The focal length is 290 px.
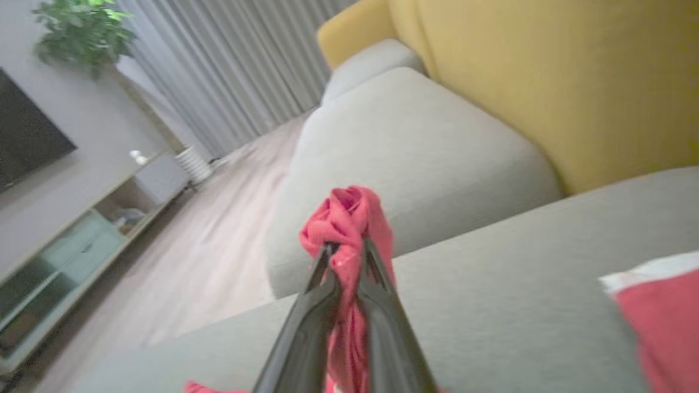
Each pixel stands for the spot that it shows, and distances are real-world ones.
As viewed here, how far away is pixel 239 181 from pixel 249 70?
1.526 m

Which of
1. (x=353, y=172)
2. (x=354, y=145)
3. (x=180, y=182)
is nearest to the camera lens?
(x=353, y=172)

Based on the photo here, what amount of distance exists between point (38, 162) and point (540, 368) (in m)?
2.893

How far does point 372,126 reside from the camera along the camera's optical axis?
80.2 centimetres

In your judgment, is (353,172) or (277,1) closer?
(353,172)

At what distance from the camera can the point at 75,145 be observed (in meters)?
2.228

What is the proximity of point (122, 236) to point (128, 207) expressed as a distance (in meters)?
0.528

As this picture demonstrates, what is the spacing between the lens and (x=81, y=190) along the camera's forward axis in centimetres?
218.4

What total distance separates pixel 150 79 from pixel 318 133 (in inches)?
134.69

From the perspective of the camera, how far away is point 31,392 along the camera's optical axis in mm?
1294

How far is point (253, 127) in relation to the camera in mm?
3664

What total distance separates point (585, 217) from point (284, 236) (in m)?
0.470

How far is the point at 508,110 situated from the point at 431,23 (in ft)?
2.126

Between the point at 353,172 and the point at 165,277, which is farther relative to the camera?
the point at 165,277

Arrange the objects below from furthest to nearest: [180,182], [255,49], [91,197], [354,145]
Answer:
[255,49]
[180,182]
[91,197]
[354,145]

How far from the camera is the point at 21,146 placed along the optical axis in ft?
6.129

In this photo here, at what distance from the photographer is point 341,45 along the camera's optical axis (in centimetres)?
247.6

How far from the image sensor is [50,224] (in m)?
1.896

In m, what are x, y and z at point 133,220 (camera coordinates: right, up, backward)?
(-1.776, -0.197, -2.336)

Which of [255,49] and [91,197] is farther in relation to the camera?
[255,49]

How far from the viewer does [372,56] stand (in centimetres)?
190.4

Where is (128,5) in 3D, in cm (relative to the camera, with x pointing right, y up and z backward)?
(-227.5, 197.5, -304.3)

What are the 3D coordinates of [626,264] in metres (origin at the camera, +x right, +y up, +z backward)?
(0.220, -0.054, -0.223)
